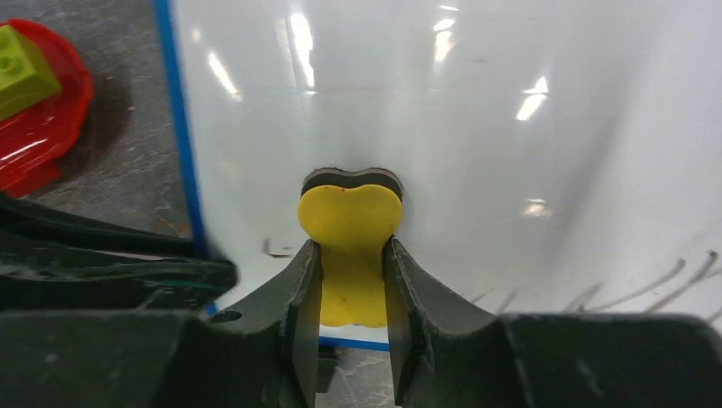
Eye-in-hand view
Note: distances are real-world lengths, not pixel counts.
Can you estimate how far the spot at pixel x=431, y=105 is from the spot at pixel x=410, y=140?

0.015 meters

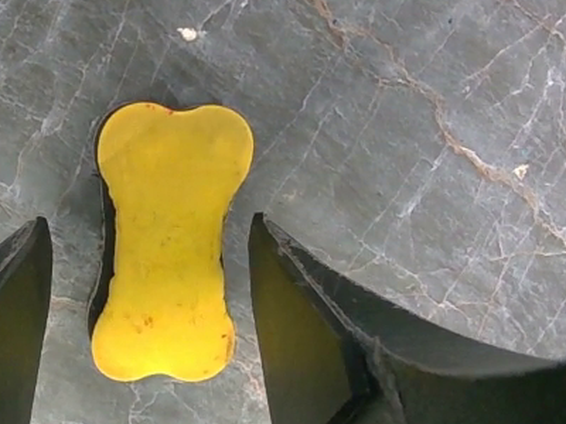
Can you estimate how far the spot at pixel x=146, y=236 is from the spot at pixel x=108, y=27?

0.054 meters

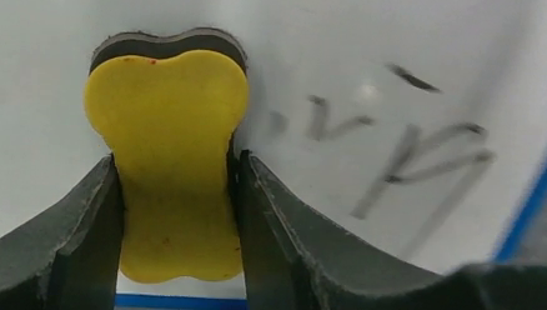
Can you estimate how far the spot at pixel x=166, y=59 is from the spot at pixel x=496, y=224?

0.120 meters

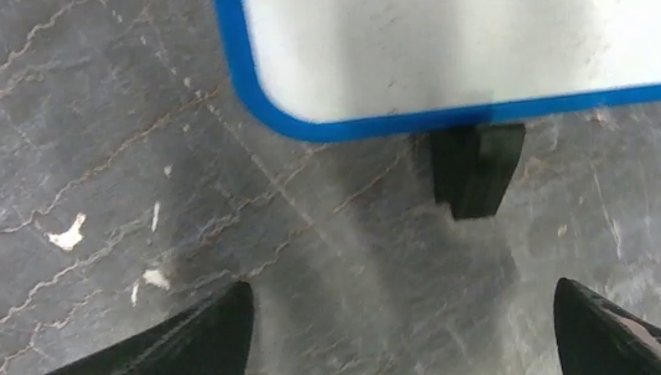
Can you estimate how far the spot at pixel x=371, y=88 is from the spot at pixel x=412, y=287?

0.064 meters

